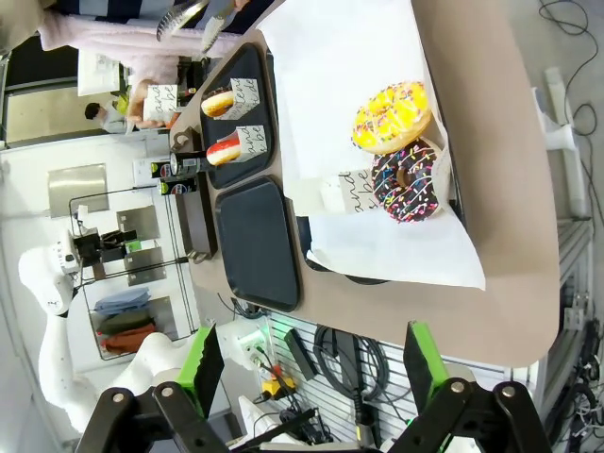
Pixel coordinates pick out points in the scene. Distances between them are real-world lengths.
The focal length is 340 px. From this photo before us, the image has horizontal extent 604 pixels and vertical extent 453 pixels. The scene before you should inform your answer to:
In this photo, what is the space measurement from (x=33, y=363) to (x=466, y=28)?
4.921m

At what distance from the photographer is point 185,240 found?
112.0cm

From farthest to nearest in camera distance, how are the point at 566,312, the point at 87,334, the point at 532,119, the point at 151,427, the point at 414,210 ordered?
the point at 87,334 > the point at 566,312 > the point at 414,210 > the point at 532,119 > the point at 151,427

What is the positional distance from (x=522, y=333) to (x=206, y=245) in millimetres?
825

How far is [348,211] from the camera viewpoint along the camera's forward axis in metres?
0.389

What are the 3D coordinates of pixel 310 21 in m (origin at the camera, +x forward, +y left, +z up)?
(0.423, -0.005, 0.302)

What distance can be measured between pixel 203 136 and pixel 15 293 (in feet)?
13.201

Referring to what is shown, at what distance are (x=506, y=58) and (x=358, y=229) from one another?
0.269 m

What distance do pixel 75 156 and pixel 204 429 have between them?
4478 millimetres

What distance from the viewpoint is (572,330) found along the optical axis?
2.546ft

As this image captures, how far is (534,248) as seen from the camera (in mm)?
272

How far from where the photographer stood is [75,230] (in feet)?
2.327

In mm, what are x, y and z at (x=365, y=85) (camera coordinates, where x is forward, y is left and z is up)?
(372, -69, 173)

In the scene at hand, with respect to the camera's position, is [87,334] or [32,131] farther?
[87,334]

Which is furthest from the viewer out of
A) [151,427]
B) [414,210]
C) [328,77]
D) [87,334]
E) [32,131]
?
[87,334]

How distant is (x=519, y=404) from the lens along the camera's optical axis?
0.254ft

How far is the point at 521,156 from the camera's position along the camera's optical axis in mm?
267

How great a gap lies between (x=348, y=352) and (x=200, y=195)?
0.568m

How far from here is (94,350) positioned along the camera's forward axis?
11.733 ft

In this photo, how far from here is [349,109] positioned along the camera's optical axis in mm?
398

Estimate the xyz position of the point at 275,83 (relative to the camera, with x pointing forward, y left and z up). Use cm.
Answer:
(55.9, 5.5, 26.2)

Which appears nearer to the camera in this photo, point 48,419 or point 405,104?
point 405,104

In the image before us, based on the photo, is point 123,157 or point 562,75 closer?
point 562,75
